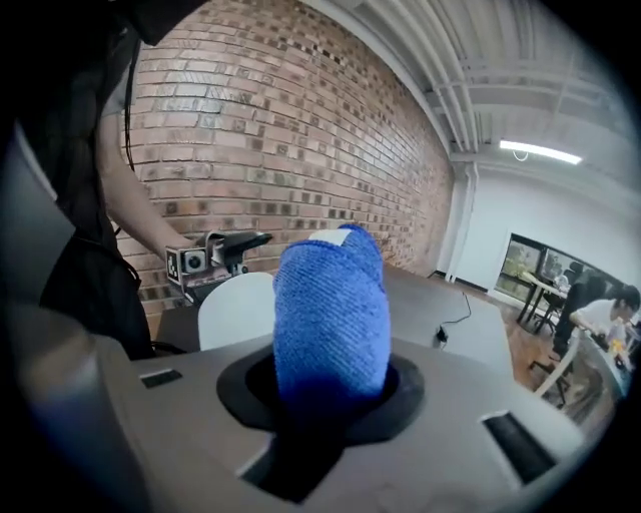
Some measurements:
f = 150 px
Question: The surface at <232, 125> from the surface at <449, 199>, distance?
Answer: Around 3667 mm.

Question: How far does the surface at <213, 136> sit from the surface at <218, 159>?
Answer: It comes to 89 mm.

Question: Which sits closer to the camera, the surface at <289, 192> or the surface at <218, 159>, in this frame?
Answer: Going with the surface at <218, 159>.

